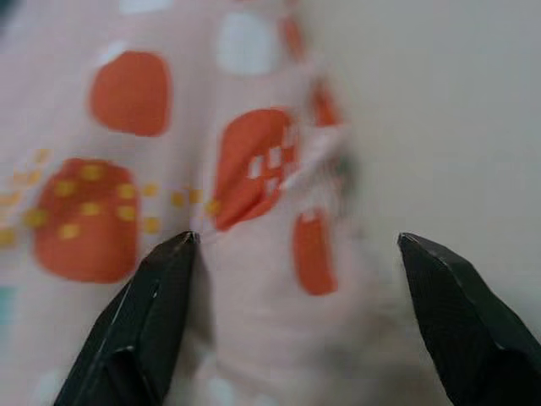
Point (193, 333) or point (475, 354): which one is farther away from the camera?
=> Of point (193, 333) and point (475, 354), the one with the larger depth is point (193, 333).
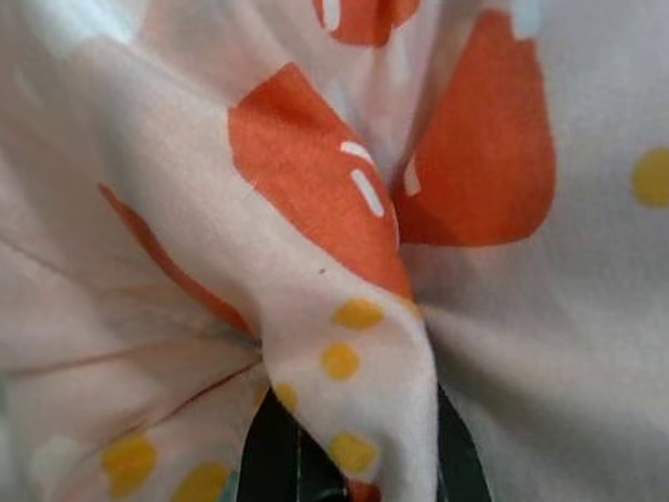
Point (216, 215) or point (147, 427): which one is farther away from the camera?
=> Of point (216, 215) and point (147, 427), the one with the larger depth is point (147, 427).
